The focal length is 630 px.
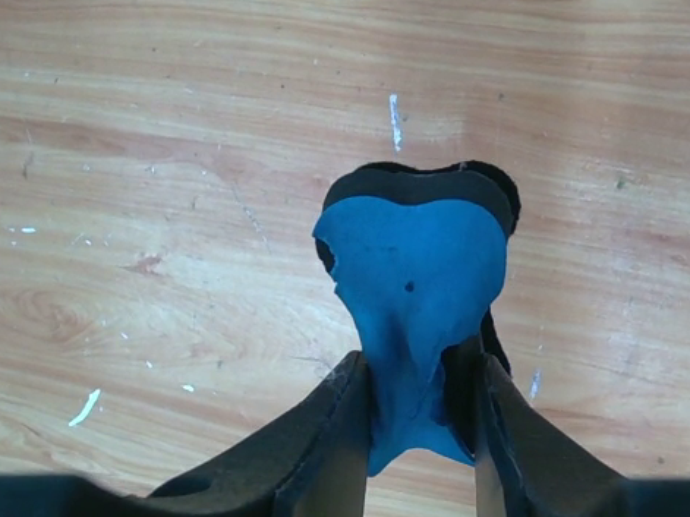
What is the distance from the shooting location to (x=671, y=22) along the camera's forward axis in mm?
251

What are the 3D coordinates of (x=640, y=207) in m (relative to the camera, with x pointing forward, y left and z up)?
(0.267, -0.133, 0.023)

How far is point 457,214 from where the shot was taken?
11.0cm

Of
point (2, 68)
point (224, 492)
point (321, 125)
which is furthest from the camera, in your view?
point (2, 68)

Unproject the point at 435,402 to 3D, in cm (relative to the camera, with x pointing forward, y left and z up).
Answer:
(13.0, -1.9, -3.0)

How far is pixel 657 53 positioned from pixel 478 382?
0.205 metres

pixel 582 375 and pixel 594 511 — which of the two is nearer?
pixel 594 511

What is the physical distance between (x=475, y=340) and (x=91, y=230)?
0.294m

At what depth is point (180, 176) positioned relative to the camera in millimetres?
344

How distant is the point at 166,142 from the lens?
1.127 ft

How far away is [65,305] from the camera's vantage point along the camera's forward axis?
15.13 inches

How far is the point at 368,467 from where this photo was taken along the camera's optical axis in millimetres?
128

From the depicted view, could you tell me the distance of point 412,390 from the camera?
0.417 ft

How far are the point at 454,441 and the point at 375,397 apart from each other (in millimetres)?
22

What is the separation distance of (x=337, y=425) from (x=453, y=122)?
21.7cm

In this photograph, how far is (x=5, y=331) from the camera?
40.2 centimetres

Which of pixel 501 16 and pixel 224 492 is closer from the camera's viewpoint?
pixel 224 492

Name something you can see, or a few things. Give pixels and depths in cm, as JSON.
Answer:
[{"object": "blue eraser", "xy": [413, 267], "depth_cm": 11.5}]
